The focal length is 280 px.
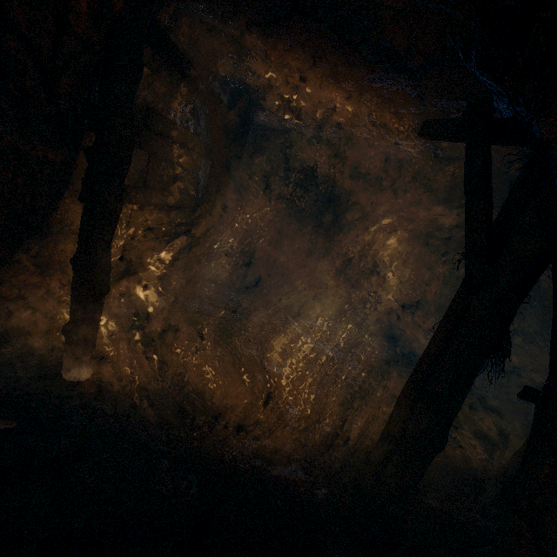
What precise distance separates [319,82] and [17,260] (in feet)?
14.5

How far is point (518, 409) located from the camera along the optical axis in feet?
19.5

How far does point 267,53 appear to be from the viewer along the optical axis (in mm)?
3605

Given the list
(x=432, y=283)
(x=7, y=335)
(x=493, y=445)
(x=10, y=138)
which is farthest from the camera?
(x=432, y=283)

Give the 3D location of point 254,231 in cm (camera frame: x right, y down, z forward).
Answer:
(-69, -137, 804)

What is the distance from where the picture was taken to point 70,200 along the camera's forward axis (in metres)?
3.43

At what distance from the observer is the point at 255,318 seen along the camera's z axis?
6.53 m

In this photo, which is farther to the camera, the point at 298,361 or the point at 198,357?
the point at 298,361

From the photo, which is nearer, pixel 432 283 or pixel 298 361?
pixel 298 361

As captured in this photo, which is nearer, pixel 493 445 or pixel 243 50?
pixel 243 50

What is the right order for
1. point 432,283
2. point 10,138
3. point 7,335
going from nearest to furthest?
point 10,138, point 7,335, point 432,283

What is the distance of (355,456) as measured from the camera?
11.9 feet

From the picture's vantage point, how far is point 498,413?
610cm

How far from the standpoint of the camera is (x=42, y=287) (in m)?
3.68

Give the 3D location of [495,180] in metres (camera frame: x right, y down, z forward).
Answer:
(4.22, -1.90, 5.41)

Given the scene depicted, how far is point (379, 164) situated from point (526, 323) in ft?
17.9

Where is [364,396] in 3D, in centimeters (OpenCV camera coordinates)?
(161, 221, 523)

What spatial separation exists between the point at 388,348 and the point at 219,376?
534 cm

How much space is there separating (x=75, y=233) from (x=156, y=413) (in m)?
2.66

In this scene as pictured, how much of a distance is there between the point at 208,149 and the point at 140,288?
9.57ft

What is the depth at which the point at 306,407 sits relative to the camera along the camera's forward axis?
4.28m

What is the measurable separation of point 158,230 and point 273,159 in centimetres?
421

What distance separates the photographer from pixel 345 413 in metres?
4.46
